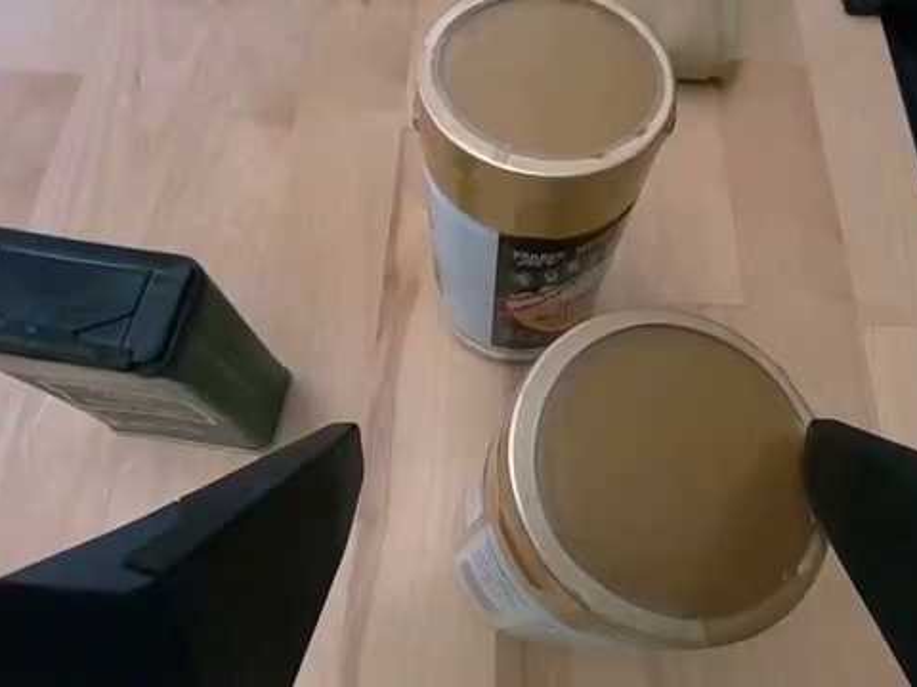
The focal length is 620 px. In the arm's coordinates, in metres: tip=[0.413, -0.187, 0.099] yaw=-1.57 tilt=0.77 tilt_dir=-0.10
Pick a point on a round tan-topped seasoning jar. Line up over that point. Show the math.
Round tan-topped seasoning jar: pixel (648, 544)
Spot straight below the gripper: (576, 457)
Gap right in the picture ≈ 0.010 m
Gap up in the picture ≈ -0.016 m
Picture right, in the arm's axes = (cos(yaw), sin(yaw)) = (cos(-1.57), sin(-1.57)) = (0.001, -1.000)
Picture up, in the arm's axes = (-sin(yaw), cos(yaw)) = (1.000, 0.001)
Move = gap right × picture right + gap up × picture up = 0.010 × (0.001, -1.000) + (-0.016) × (1.000, 0.001) = (-0.016, -0.010) m
Target = tip + move = (0.413, -0.187) + (-0.016, -0.010) = (0.397, -0.197) m
Length of the move = √((-0.016)² + (-0.010)²) = 0.019 m
Already lined up (within 0.02 m)? 0.019 < 0.02, so yes
